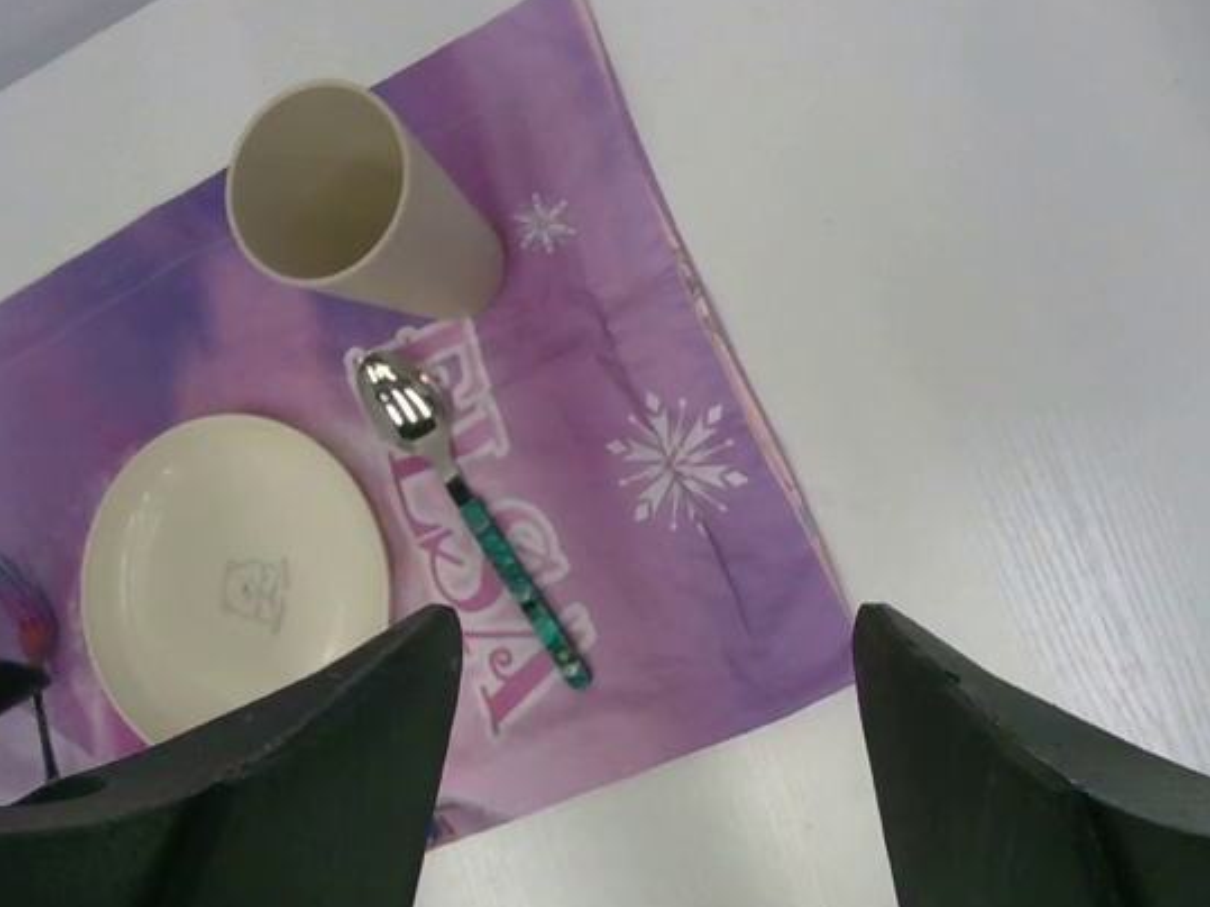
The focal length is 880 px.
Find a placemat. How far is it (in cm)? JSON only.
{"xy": [613, 436], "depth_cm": 45.2}
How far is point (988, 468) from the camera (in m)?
0.419
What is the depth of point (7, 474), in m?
0.551
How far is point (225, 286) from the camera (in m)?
0.518
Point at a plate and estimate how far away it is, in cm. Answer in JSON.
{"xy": [234, 560], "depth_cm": 50.3}
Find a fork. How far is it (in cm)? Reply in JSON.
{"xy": [19, 593], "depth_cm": 54.4}
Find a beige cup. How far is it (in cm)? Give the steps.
Pixel: (344, 209)
Opposite edges: (260, 113), (434, 318)
Size in the image = sqrt((434 - 260)**2 + (318 - 113)**2) = 269 px
True size ~ 12.0 cm
Depth = focal length * true size / size in the image = 880 * 12.0 / 269 = 39.3 cm
